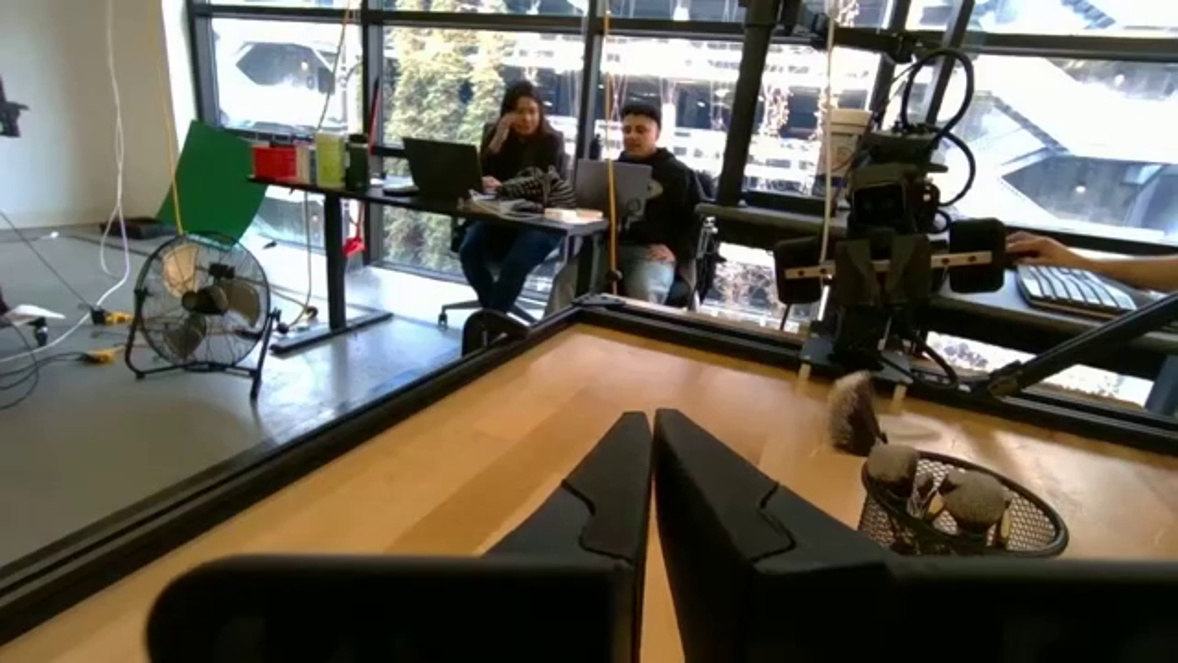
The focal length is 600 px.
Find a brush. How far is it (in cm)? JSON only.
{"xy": [853, 422], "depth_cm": 56.9}
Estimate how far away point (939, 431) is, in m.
0.619
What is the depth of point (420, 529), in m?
0.385
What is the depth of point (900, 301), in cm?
50.5
